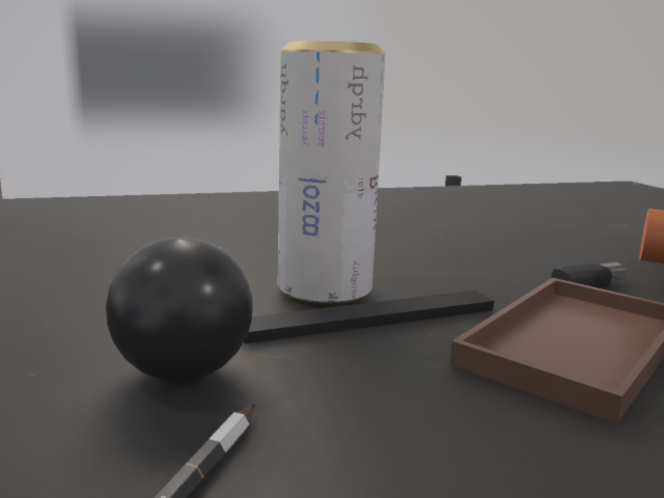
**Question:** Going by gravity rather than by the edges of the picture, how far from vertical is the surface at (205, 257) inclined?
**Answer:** 57 deg.

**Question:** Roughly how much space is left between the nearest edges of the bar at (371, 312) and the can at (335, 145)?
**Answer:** 0.008 metres.

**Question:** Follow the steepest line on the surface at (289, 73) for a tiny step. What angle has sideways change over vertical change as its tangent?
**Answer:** 0 deg.

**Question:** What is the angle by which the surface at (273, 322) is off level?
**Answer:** 0 deg.

